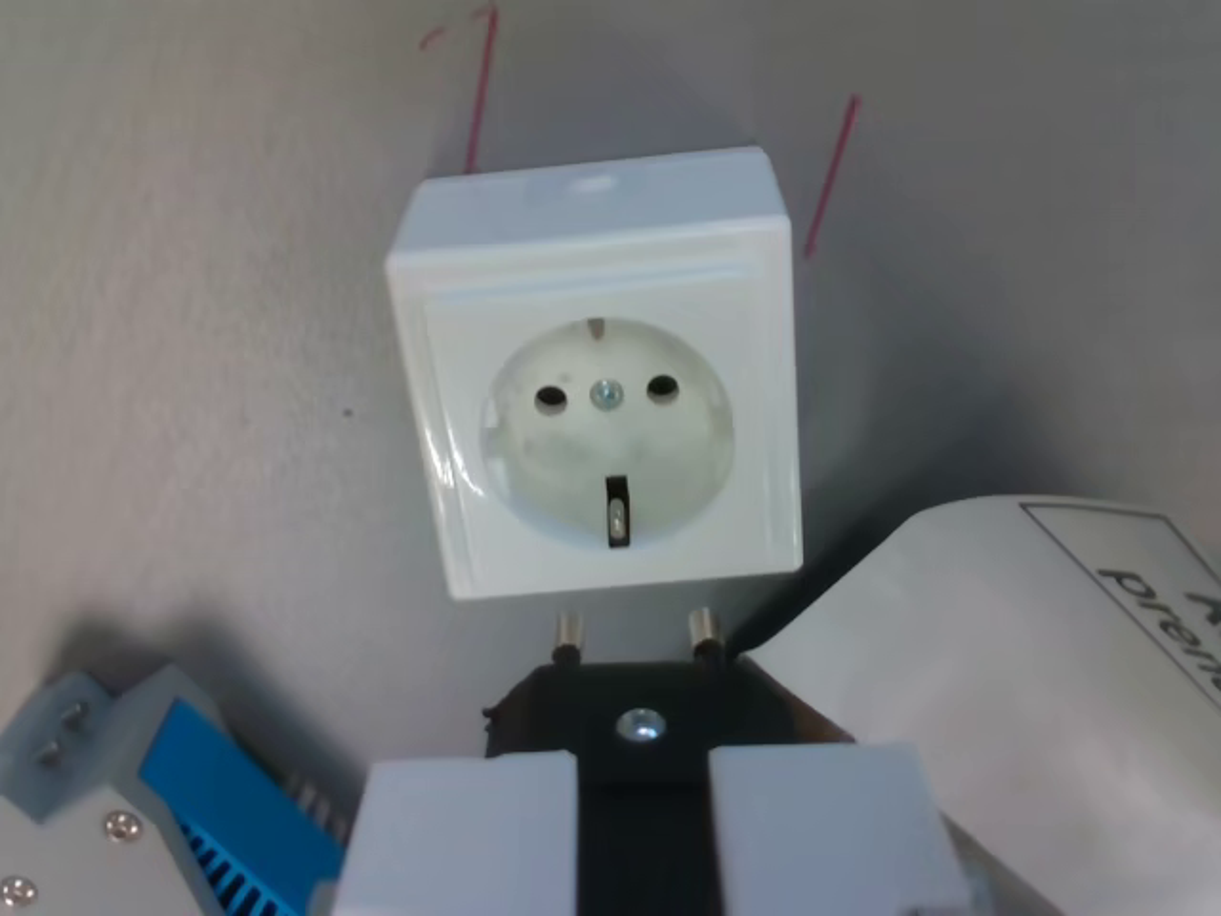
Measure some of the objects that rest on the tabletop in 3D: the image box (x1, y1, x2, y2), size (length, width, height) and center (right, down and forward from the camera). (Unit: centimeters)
white power socket: [387, 149, 801, 599], [6.2, 5.9, 5.1], [0.0, -1.7, 20.2] cm

